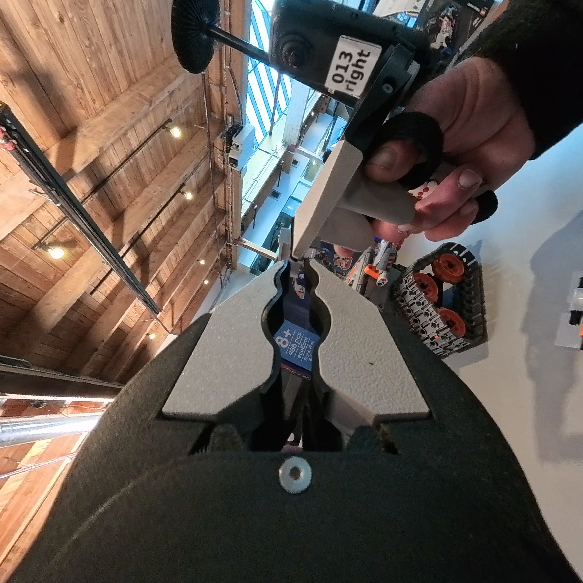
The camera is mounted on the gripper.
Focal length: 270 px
Input: Give the depth of point (100, 74) relative to the camera. (Unit: m) Digits only.
Output: 2.638
Input: Point (303, 212) from point (40, 183), distance? (Unit: m) Digits only.
Output: 2.879
Input: Guess how far point (428, 142) is from the lens. (Unit: m) Digits only.
Output: 0.136
Input: distance from camera to point (303, 212)? (Unit: m) Digits only.
Output: 0.143
Input: Point (28, 242) or point (321, 189): which one is farther away from the camera?
Output: point (28, 242)
Input: Point (40, 183) closer than point (502, 395)? Yes or no?
Output: No.
Input: Find the distance between point (502, 395) and point (100, 74). (Unit: m) Digits only.
Output: 3.839
